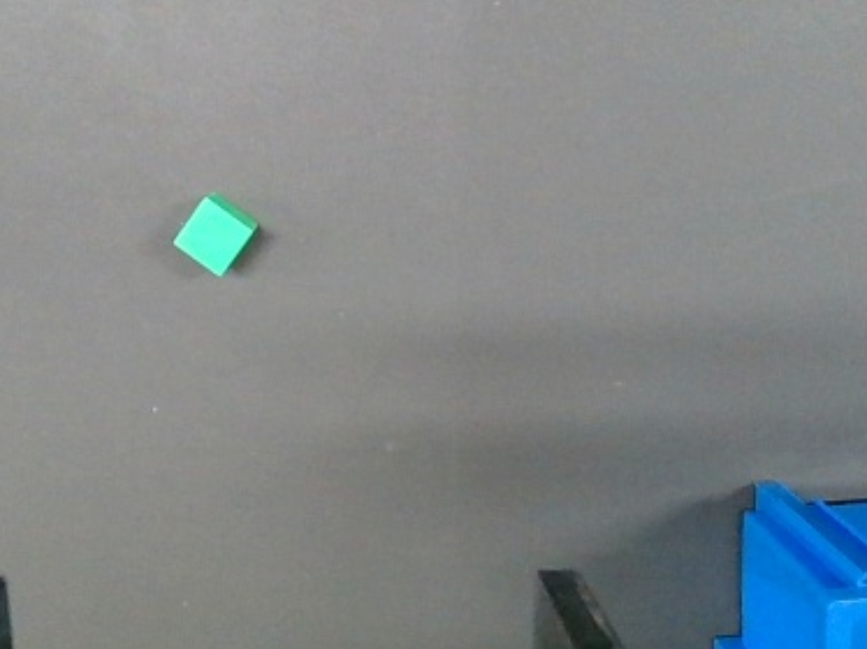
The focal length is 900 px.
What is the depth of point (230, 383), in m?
0.592
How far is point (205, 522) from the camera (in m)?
0.610
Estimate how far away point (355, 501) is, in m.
0.606
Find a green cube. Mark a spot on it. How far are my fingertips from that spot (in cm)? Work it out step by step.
Where the fingertips would meet: at (275, 632), depth ≈ 16.4 cm
Green cube: at (219, 230), depth ≈ 54.5 cm
Ahead = object depth − fingertip depth = 54.5 − 16.4 = 38.1 cm
Right of the fingertips ≈ -5.8 cm
Down from the fingertips ≈ -10.0 cm
Total distance = √(ahead² + right² + down²) = √(38.1² + (-5.8)² + (-10.0)²) = 39.8 cm
